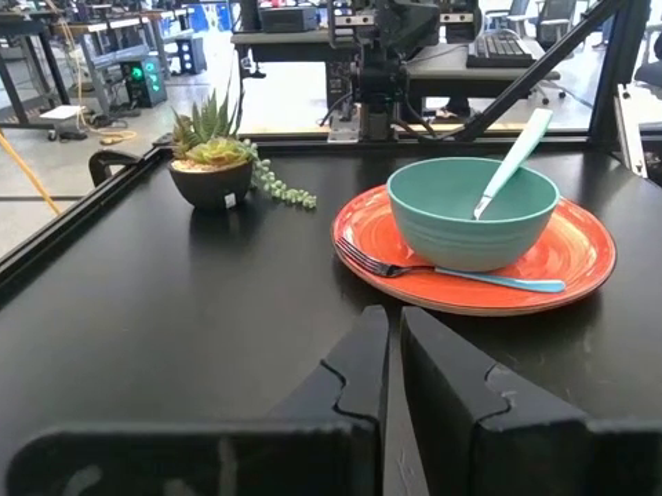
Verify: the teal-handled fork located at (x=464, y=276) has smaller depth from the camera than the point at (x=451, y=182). yes
